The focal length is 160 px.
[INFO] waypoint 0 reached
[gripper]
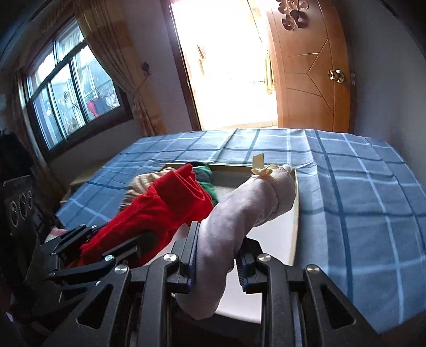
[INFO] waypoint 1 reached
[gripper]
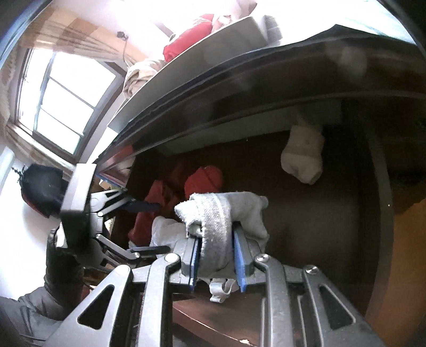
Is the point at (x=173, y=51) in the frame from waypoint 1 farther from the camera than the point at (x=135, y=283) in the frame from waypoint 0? Yes.
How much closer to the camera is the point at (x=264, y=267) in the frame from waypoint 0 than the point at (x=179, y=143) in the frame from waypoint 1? 281 mm.
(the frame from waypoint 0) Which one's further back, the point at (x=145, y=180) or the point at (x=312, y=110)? The point at (x=312, y=110).
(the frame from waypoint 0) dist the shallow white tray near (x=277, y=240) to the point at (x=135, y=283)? 174 mm.
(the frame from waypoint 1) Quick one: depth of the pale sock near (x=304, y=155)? 176 mm.
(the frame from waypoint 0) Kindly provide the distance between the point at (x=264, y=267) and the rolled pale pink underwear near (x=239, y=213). 33 mm.
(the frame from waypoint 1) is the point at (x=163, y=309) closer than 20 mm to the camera No.
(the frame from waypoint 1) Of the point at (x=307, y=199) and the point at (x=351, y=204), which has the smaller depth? The point at (x=351, y=204).
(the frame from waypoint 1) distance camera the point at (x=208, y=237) 93 mm.
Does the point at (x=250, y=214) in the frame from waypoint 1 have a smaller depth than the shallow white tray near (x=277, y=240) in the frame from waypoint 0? Yes.
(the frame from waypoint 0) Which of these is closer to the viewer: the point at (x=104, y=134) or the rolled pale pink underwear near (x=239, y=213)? The rolled pale pink underwear near (x=239, y=213).
